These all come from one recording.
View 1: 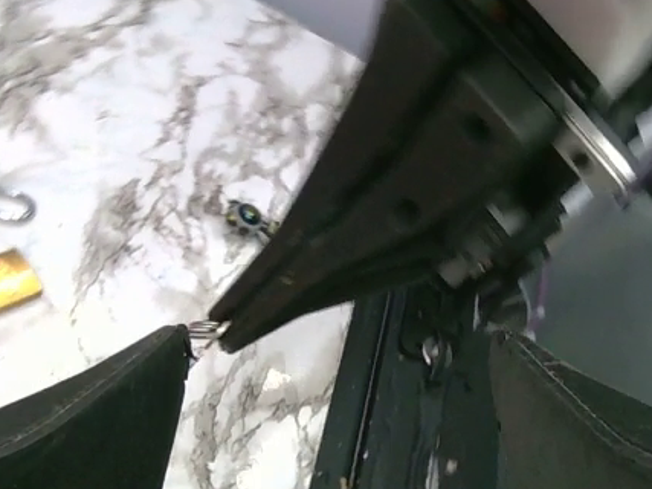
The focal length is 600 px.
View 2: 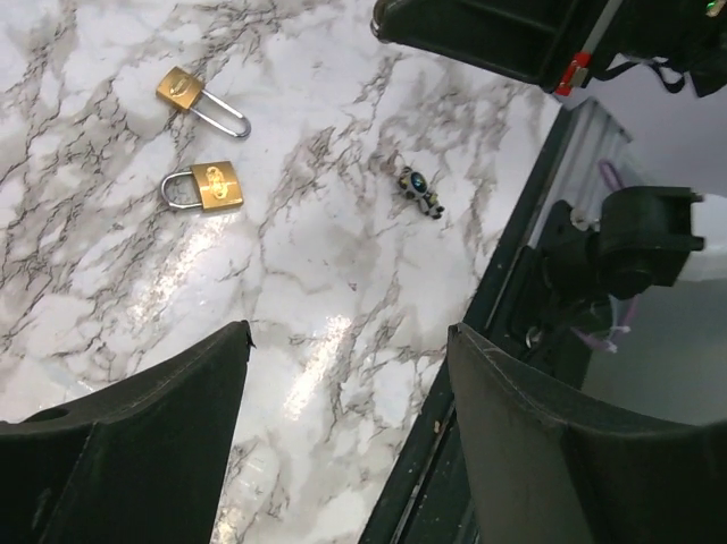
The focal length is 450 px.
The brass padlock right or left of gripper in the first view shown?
left
